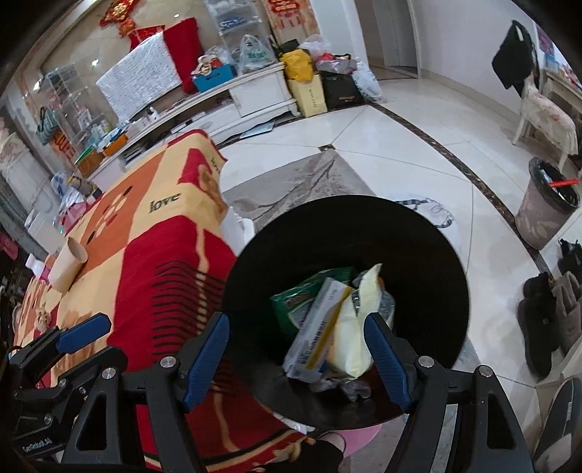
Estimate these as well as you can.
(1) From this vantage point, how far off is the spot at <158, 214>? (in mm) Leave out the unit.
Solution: 262
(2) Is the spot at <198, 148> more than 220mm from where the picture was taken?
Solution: Yes.
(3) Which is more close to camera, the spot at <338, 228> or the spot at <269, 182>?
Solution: spot at <338, 228>
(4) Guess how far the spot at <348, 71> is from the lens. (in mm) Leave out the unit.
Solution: 1219
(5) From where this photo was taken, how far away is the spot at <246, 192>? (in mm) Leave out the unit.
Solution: 1087
